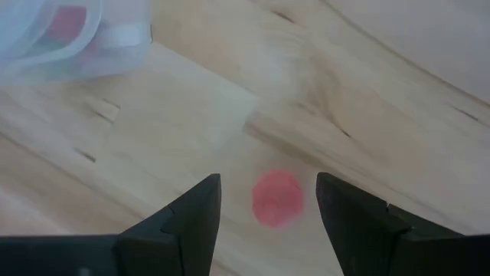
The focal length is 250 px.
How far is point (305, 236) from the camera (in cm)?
14.6
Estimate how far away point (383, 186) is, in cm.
14.0
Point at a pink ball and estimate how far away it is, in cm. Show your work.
Pixel: (276, 192)
Edge pixels: (277, 170), (277, 227)
Apparent size = 227 - 170 = 57 px
Real size ≈ 3.4 cm
Distance from the camera = focal length * real size / apparent size = 250 * 3.4 / 57 = 14.9 cm
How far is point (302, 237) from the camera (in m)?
0.146
